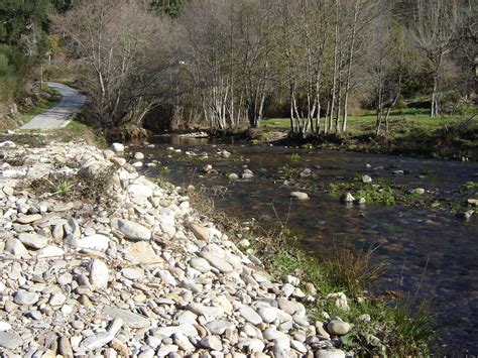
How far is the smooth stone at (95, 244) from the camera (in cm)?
558.6
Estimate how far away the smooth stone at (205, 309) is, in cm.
484.8
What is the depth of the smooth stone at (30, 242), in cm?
526.6
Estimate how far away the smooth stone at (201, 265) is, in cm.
591.0
